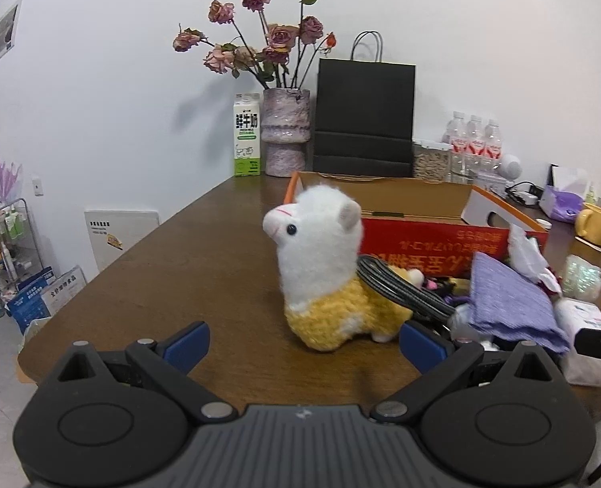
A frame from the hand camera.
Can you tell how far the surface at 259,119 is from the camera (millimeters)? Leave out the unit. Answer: 756
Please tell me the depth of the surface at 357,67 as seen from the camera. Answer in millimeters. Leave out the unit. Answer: 654
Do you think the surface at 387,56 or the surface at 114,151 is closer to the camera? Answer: surface at 387,56
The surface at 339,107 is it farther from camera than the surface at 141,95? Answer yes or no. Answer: No.
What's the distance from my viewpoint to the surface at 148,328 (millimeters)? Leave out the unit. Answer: 236
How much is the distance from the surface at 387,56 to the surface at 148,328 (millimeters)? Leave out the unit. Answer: 867
